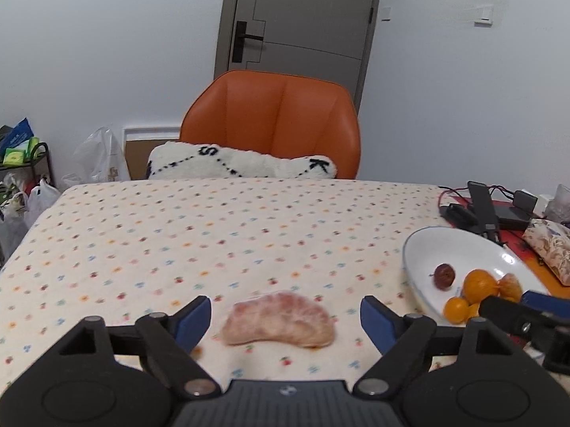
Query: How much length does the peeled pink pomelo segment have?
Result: Approximately 8.1 cm.
